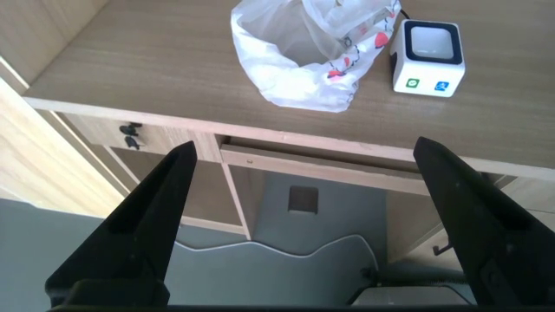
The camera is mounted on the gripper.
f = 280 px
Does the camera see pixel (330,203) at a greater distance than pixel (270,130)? yes
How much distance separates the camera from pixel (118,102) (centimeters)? approximately 46.5 cm
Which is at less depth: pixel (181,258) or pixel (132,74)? pixel (132,74)
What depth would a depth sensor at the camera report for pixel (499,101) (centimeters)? approximately 47.4 cm
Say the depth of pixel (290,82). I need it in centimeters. approximately 41.0 cm
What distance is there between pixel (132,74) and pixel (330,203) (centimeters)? approximately 86.2 cm
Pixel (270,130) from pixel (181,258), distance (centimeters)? approximately 79.1 cm
